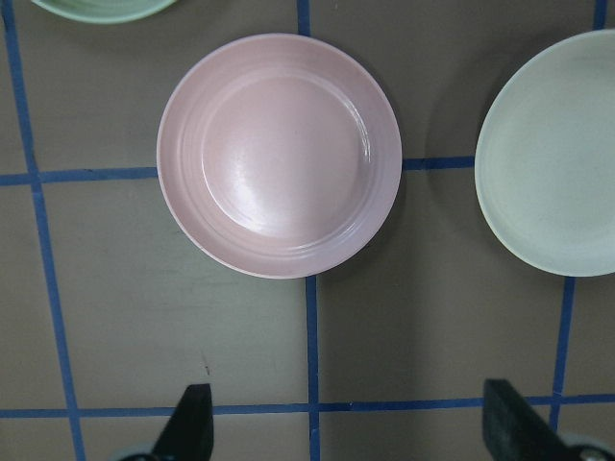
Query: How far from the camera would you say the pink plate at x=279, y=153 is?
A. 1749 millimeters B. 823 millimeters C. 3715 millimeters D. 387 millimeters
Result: D
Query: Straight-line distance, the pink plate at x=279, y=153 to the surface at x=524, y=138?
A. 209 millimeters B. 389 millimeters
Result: A
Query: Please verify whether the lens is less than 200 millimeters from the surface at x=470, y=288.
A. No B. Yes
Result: A
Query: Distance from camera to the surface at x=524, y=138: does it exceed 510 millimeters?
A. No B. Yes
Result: A
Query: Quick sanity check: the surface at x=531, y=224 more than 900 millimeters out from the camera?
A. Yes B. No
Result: B
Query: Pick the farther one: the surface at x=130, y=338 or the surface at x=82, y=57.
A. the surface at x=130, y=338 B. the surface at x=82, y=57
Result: A
